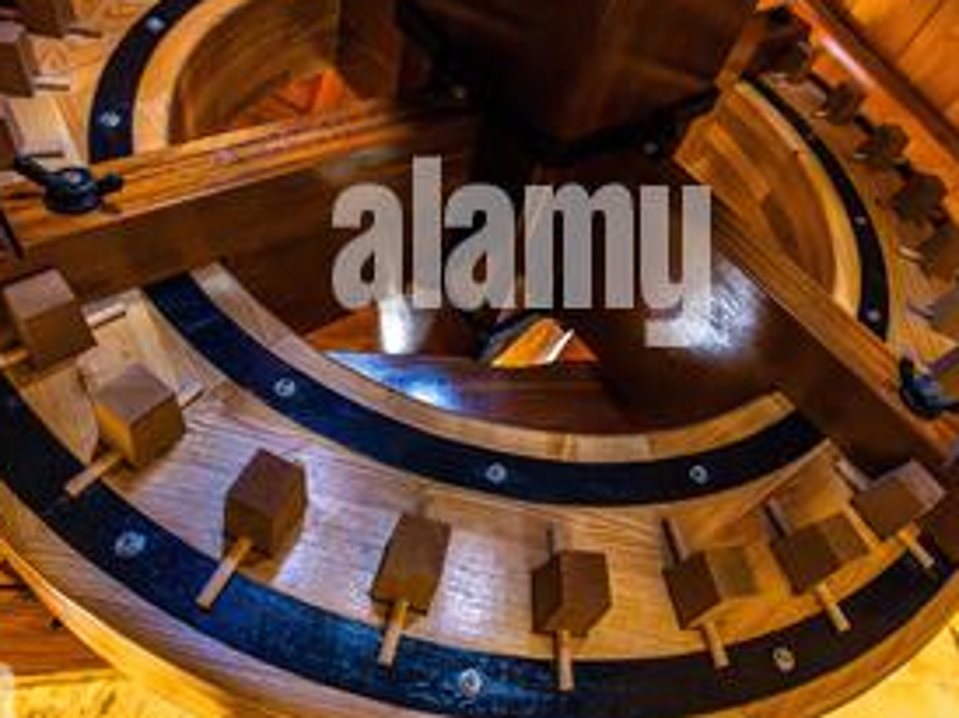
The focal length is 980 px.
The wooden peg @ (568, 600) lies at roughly 1.2 metres from the camera.
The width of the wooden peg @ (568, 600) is 0.1 metres.
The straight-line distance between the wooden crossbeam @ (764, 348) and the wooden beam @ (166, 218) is 1.0 metres.
